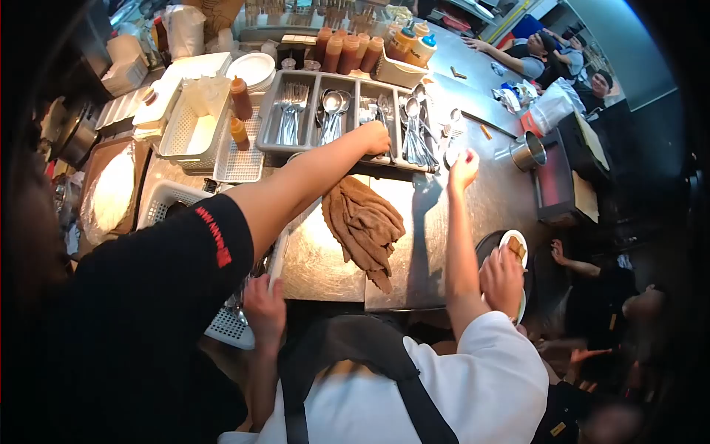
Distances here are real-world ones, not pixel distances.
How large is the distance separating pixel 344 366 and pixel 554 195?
1.08 metres

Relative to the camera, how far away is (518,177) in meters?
0.85

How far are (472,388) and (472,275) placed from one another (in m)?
0.29

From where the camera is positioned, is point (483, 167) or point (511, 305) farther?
point (483, 167)

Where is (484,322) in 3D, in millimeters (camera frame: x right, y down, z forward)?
(191, 143, 289)

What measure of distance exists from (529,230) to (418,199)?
1.992 feet

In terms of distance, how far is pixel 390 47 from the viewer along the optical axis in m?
0.56

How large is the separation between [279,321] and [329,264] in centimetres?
23.0

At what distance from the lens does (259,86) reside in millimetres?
546

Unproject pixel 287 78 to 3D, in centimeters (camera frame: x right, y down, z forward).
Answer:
(-21.8, -45.5, 55.1)

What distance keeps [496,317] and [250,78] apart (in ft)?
2.69

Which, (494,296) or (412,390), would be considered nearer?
(412,390)

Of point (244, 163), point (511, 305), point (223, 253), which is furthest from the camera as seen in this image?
point (244, 163)

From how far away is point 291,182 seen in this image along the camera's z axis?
11.18 inches

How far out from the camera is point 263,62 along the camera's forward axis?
49.5 cm

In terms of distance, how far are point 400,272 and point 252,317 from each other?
1.361 ft

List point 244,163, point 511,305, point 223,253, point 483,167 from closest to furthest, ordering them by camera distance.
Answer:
point 223,253
point 511,305
point 244,163
point 483,167

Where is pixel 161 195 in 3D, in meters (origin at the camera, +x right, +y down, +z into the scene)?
(-0.497, -0.085, 0.404)

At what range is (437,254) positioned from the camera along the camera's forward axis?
0.67m

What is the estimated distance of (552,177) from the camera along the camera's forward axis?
2.486 feet

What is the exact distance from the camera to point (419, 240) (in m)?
0.67

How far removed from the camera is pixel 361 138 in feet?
1.47
